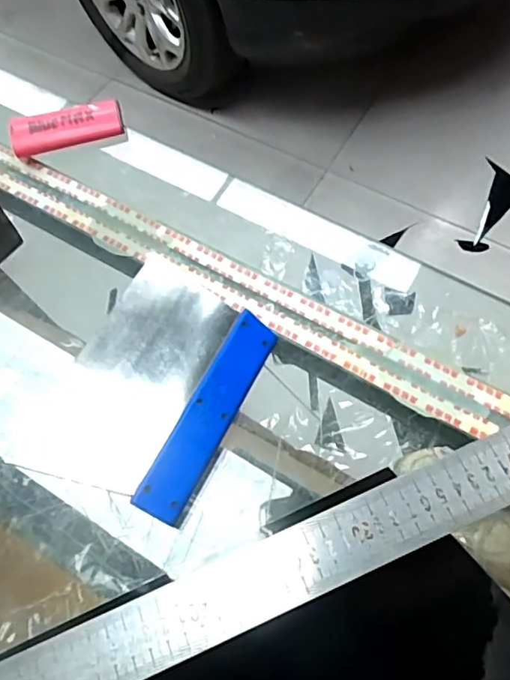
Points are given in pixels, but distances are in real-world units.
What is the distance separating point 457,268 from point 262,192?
0.55 metres

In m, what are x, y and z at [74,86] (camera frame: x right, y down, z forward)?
(-0.529, -0.745, 1.583)

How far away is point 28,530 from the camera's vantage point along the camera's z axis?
69.1 centimetres

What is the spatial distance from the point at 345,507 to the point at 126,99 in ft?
5.48

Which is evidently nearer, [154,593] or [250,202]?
[154,593]

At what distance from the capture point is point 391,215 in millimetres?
1477

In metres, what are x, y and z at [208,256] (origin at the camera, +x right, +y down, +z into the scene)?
(-0.035, -0.062, 0.404)

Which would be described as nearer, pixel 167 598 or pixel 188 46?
pixel 167 598

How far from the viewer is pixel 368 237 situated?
56.83 inches

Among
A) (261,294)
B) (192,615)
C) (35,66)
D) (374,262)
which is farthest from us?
(35,66)

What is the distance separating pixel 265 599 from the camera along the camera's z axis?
0.987 ft

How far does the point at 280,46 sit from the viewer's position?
1.29 m

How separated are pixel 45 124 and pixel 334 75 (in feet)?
3.91

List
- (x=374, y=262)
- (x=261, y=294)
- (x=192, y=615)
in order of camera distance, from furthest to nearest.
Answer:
(x=374, y=262) → (x=261, y=294) → (x=192, y=615)

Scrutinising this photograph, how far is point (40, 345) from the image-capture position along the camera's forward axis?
0.89 metres

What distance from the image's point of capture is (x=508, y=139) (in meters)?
1.57

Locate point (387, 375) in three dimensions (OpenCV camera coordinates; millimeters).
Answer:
(89, 24, 360)

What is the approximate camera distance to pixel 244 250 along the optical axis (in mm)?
1440

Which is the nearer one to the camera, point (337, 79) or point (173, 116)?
point (337, 79)

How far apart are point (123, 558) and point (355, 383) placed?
461 millimetres

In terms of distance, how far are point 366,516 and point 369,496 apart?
11 mm

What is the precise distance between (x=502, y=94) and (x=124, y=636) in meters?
1.84

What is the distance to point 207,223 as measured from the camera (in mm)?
1415
